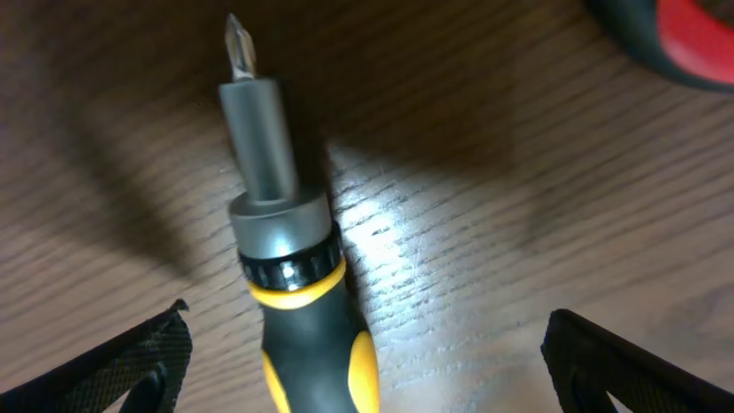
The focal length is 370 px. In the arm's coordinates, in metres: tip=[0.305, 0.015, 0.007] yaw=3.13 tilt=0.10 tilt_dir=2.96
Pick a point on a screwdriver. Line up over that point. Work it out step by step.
Screwdriver: pixel (319, 359)
Going straight down, the gripper lands at: (362, 341)
Gap right in the image ≈ -0.011 m
Gap up in the image ≈ 0.002 m
Image right, in the arm's axes = (cos(yaw), sin(yaw)) = (cos(3.13), sin(3.13)) = (-1.000, 0.012)
Image up, in the arm's axes = (-sin(yaw), cos(yaw)) = (-0.012, -1.000)
Move = gap right × image right + gap up × image up = -0.011 × (-1.000, 0.012) + 0.002 × (-0.012, -1.000) = (0.011, -0.002) m
Goal = tip + move = (0.305, 0.015) + (0.011, -0.002) = (0.316, 0.013) m
Length of the move = √(0.011² + (-0.002)²) = 0.011 m
Already lined up (within 0.02 m)? 0.011 < 0.02, so yes
